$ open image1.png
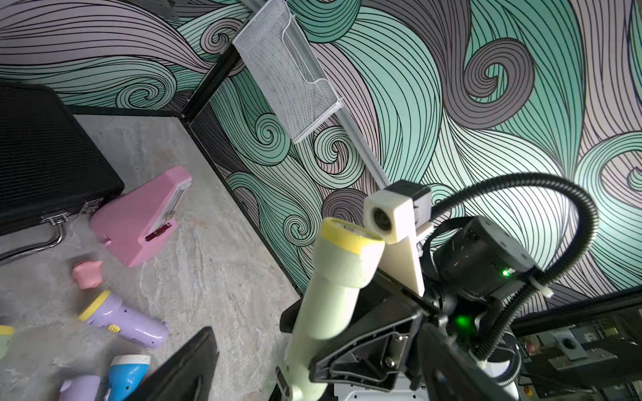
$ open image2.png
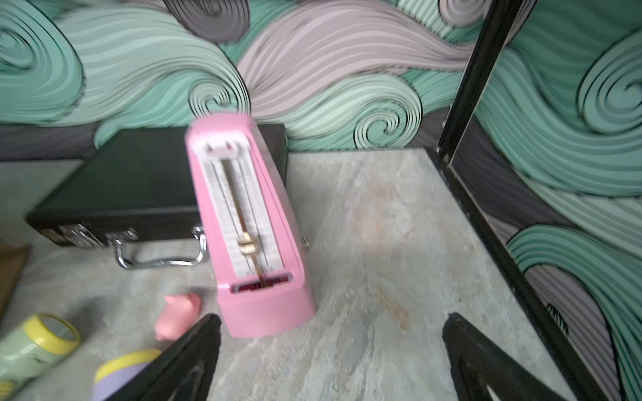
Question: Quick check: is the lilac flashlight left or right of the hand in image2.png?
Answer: Left

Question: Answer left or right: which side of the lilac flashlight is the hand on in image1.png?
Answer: Right

